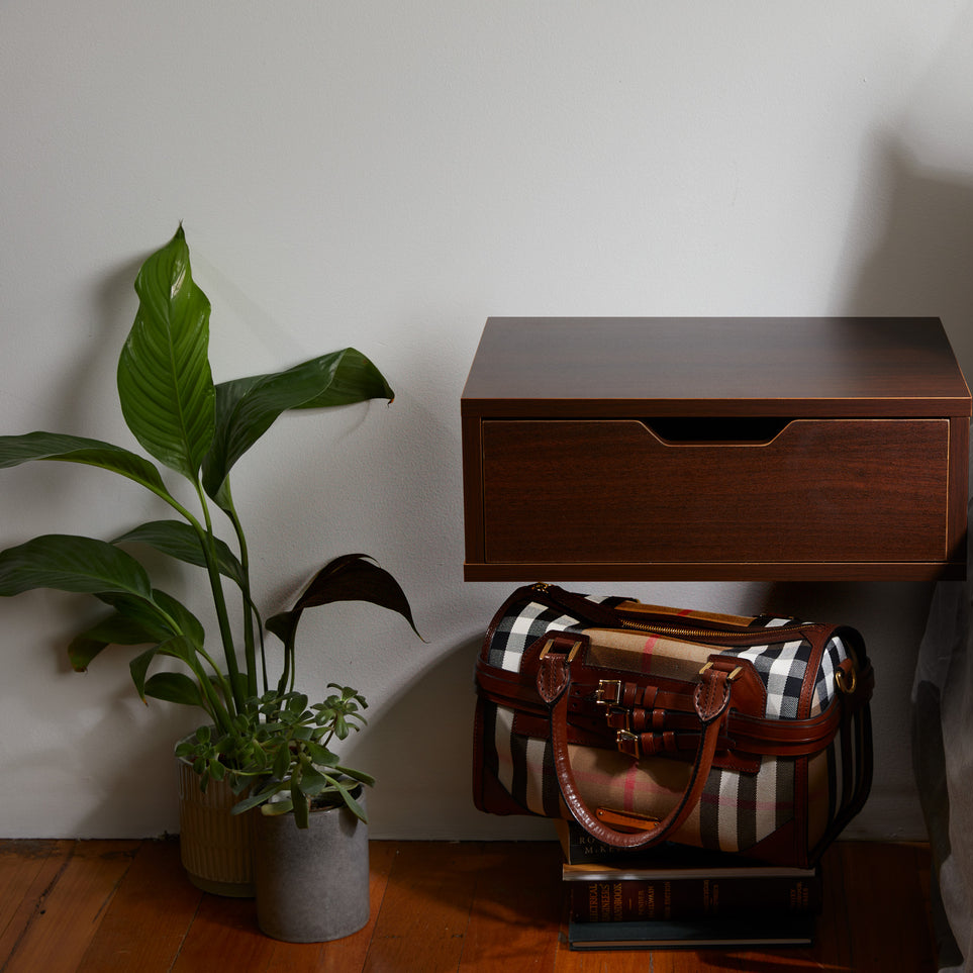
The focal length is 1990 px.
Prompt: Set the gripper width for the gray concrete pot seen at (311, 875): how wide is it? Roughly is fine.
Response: Approximately 0.1 meters.

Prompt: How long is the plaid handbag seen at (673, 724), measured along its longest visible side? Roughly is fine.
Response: Approximately 0.4 meters.

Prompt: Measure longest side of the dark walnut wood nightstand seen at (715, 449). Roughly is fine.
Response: Approximately 0.4 meters.

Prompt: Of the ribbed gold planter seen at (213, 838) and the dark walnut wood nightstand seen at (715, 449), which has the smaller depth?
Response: The dark walnut wood nightstand.

